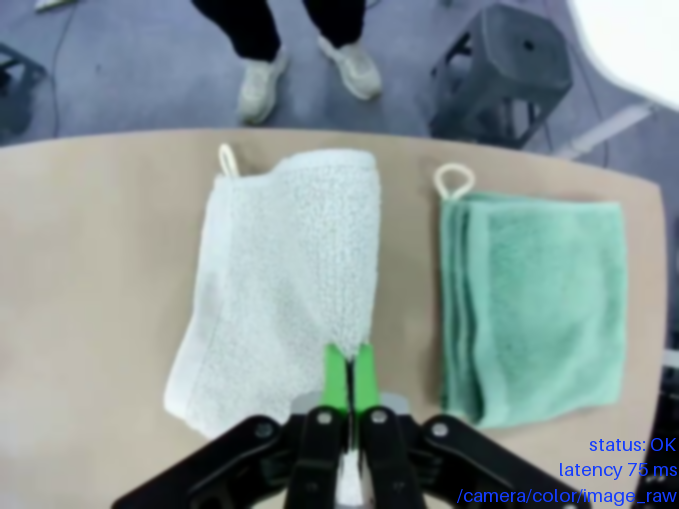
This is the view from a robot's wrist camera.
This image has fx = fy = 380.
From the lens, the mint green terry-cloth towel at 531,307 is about 27 centimeters away.
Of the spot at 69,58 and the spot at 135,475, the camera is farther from the spot at 69,58.
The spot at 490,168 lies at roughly 29 centimeters from the camera.
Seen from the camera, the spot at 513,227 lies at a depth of 27 centimeters.
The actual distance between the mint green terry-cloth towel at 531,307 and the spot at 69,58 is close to 183 centimeters.
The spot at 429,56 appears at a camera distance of 122 centimeters.
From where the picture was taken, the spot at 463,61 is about 116 centimeters away.
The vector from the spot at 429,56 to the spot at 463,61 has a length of 13 centimeters.
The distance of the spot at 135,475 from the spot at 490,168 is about 40 centimeters.
